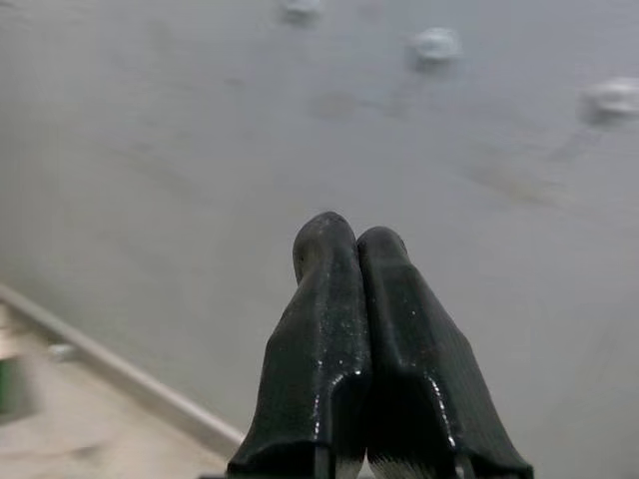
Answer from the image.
Is point 17,63 less than 1.7 metres away from where the picture was taken? True or false? true
Find the depth of point 366,241. A rough figure will do. approximately 0.09 metres
I'd like the distance from the camera to point 95,240. A rough figure will do. approximately 0.92 metres
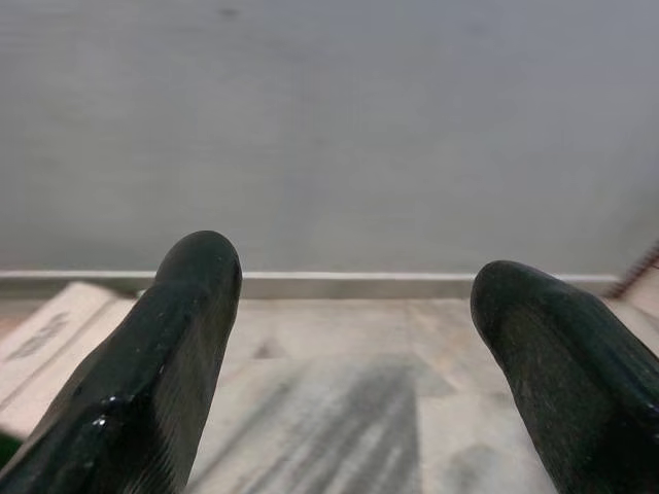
Is point 357,474 less than 2 metres away from where the picture was taken? True or false? true
Find the depth of point 90,133. A rough figure will do. approximately 0.78 metres
I'd like the distance from the camera to point 16,377. A rough figure will do. approximately 0.67 metres
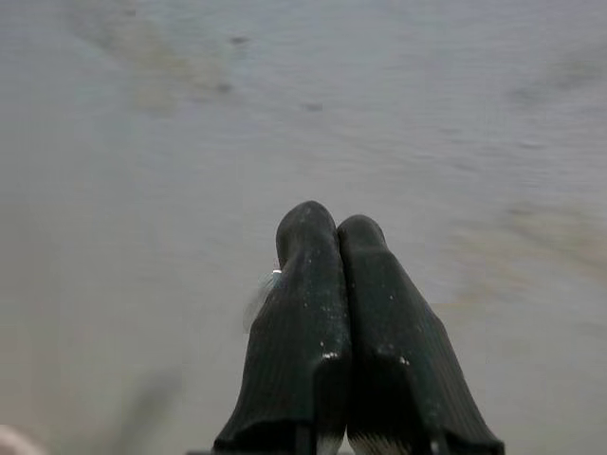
Is point 260,336 less than 0.1 metres away from where the picture was taken? True or false? true
Find the depth of point 518,18. A rough figure will do. approximately 0.15 metres
I'd like the distance from the camera to point 535,85. A rough figure will do. approximately 0.16 metres
